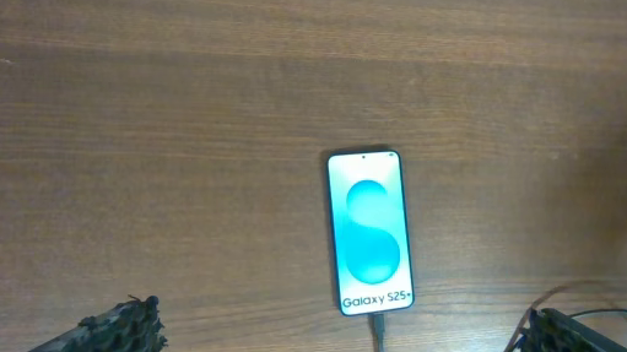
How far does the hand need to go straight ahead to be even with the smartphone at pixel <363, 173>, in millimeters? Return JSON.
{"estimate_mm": 291}

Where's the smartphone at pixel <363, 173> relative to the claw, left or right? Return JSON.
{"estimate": "right"}

